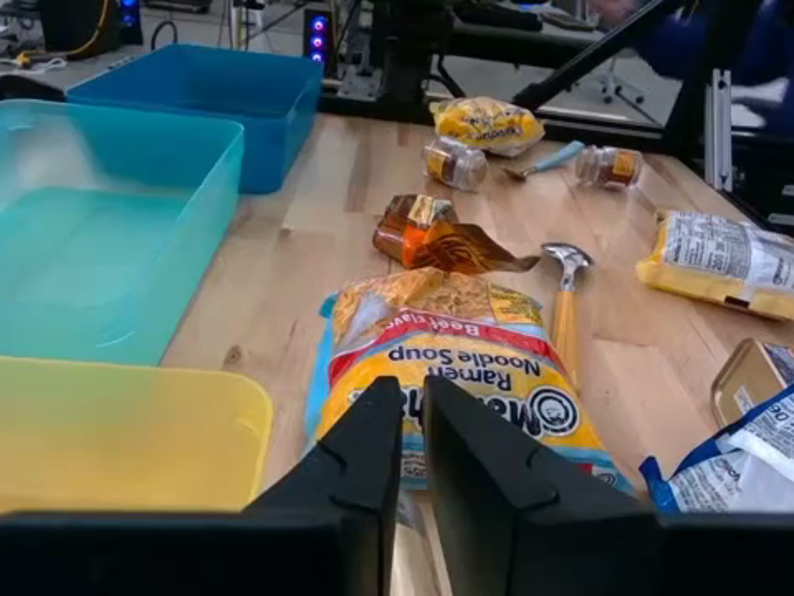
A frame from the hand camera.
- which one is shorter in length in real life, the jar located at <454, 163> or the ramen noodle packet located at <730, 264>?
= jar
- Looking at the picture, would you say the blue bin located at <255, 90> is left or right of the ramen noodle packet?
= left
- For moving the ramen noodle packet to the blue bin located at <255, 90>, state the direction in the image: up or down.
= up
